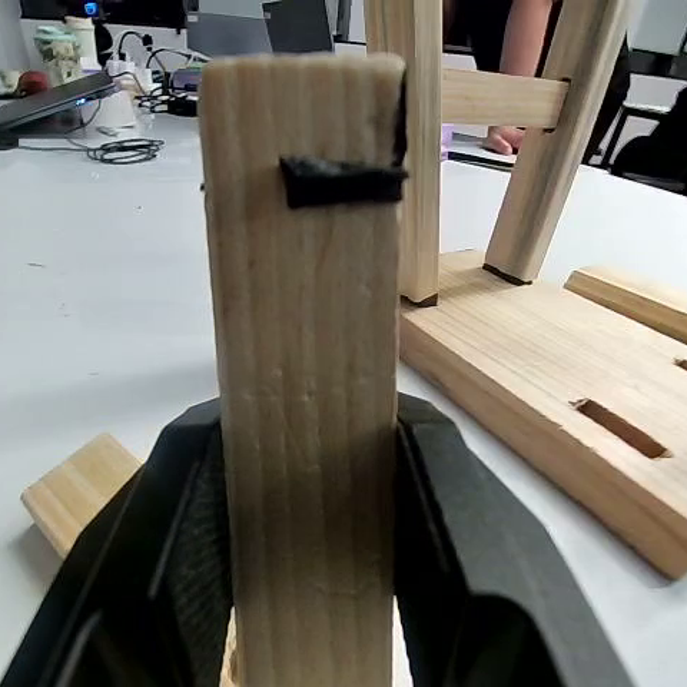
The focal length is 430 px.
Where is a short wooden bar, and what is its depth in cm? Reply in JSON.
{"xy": [308, 371], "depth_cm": 7.0}
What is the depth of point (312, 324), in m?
0.069
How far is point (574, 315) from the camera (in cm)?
27.1
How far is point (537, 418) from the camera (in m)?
0.191
